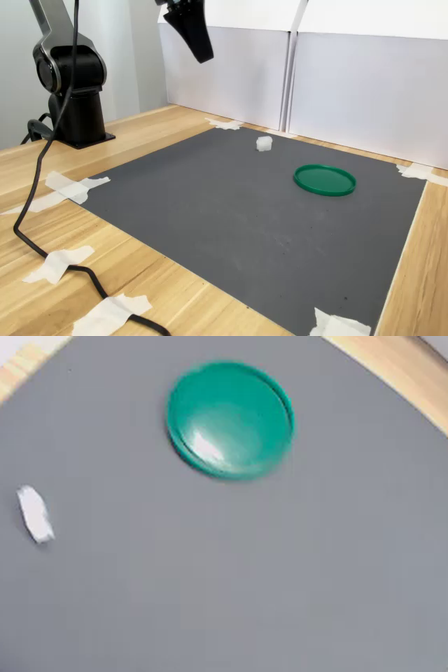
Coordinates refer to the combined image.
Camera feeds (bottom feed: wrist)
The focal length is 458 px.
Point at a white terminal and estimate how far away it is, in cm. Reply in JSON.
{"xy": [35, 515], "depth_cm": 24.9}
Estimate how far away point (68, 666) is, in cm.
22.9
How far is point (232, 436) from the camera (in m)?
0.291
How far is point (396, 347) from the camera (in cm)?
33.8
